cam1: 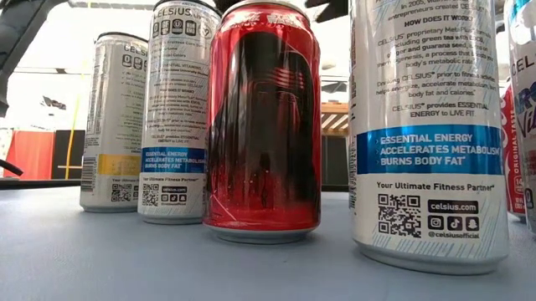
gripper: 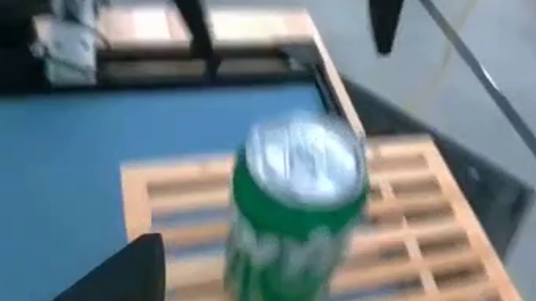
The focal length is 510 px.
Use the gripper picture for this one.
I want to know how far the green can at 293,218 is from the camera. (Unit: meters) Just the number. 0.2
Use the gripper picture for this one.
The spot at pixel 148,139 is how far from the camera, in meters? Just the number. 0.6
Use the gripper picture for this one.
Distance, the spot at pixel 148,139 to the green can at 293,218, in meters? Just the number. 0.4
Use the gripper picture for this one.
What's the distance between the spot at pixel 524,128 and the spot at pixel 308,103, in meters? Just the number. 1.8
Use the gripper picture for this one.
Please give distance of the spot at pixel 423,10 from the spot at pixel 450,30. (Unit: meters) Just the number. 0.2
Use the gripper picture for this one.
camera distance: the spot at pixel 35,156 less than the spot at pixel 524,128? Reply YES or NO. YES
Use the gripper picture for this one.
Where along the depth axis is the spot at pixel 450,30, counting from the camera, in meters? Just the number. 2.6
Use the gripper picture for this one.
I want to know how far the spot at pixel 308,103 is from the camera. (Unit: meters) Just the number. 0.7
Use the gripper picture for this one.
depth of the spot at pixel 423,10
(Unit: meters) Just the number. 2.7
